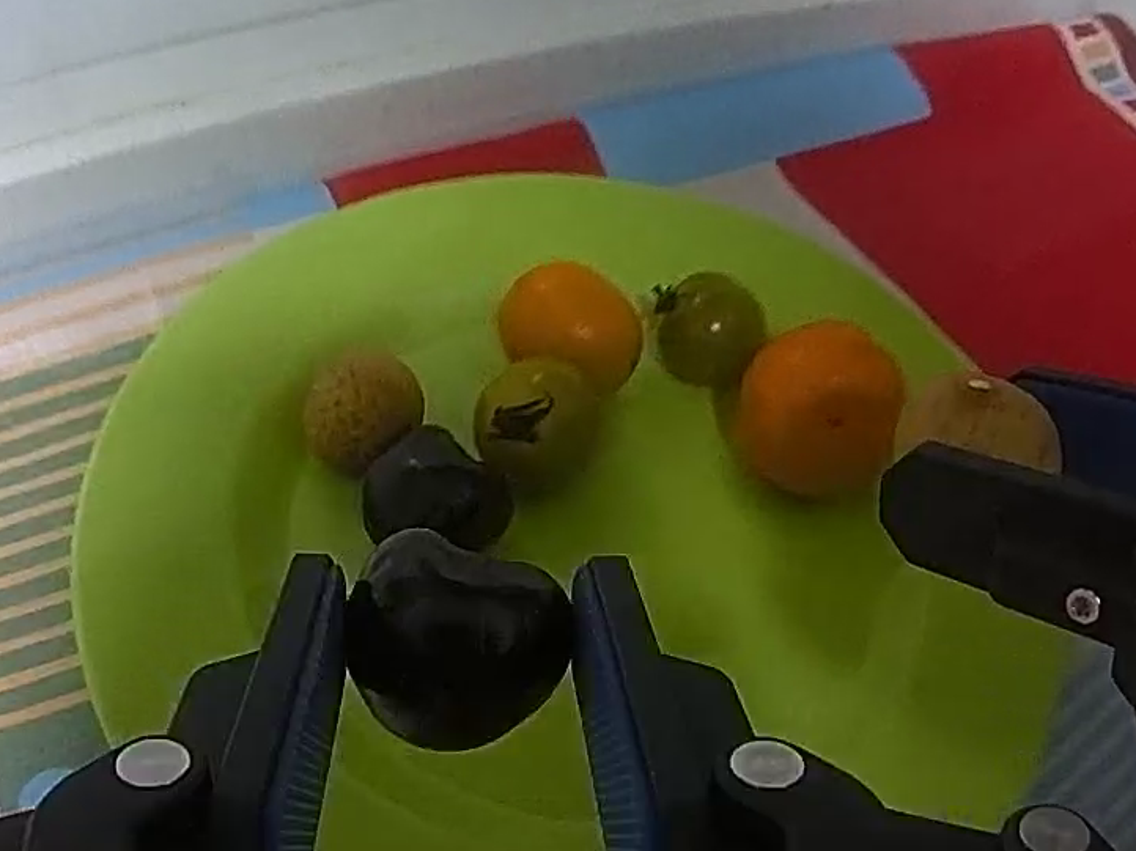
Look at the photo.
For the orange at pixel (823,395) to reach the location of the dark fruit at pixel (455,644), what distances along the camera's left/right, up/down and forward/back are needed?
Left: 8.0 centimetres / down: 2.3 centimetres / back: 9.1 centimetres
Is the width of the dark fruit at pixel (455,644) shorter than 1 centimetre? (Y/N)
N
